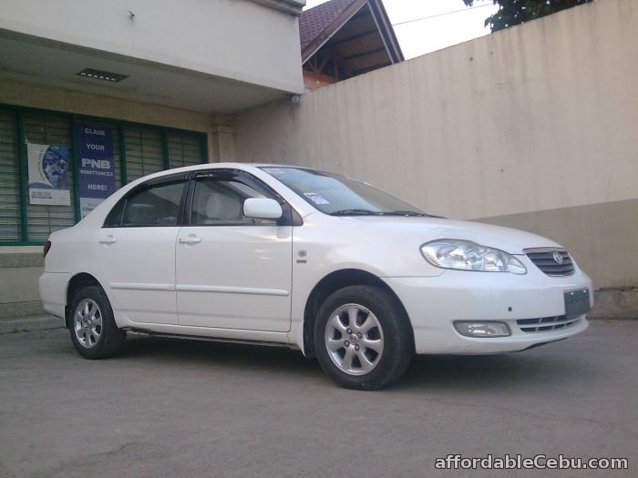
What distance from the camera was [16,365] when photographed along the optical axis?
6.08m

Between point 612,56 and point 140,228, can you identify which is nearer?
point 140,228

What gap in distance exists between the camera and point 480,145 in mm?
8984

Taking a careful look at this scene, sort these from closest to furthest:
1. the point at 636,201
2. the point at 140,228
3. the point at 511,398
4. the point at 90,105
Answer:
1. the point at 511,398
2. the point at 140,228
3. the point at 636,201
4. the point at 90,105

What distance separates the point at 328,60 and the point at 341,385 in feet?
49.1

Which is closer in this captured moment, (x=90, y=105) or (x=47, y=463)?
(x=47, y=463)

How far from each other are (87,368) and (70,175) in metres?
5.30

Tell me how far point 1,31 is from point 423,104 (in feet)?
18.0

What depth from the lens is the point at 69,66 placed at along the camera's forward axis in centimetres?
929

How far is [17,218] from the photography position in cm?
960

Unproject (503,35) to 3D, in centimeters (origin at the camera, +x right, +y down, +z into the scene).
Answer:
(240, -264, 874)

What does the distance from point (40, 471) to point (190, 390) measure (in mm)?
1631

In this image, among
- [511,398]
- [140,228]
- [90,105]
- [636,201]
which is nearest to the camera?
[511,398]

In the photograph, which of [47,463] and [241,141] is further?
[241,141]

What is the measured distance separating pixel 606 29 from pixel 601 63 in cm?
39

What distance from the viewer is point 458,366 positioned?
528 centimetres

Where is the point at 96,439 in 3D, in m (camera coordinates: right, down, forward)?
(-1.22, 1.10, 3.69)

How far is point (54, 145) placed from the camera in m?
10.1

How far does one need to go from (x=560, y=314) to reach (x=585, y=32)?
4951 millimetres

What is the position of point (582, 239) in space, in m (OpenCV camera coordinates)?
(3.20, 0.01, 8.14)

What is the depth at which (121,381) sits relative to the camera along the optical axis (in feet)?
17.1

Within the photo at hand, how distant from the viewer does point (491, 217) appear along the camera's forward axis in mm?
8898

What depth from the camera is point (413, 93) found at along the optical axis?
9672 mm
